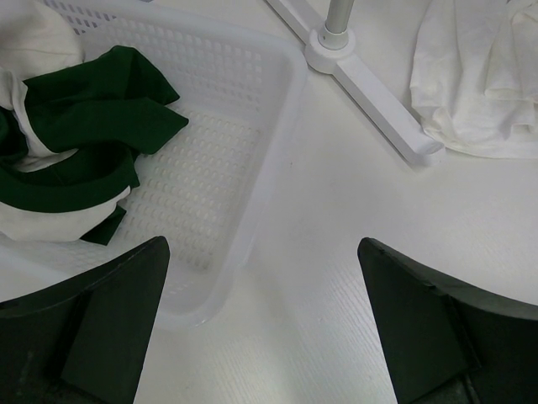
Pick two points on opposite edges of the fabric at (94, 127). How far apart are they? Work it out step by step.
Real size ≈ 18.1 cm
Edge pixels: (94, 61), (94, 241)
Size in pixels = 241 - 61 = 180 px
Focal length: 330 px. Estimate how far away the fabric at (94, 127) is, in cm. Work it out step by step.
Distance from the camera = focal length × real size / size in pixels = 330 × 18.1 / 180 = 33.2 cm
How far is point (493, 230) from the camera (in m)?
0.342
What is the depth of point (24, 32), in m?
0.322
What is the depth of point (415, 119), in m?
0.377
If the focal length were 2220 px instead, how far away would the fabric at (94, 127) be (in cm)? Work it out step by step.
Distance from the camera = focal length × real size / size in pixels = 2220 × 18.1 / 180 = 223.2 cm
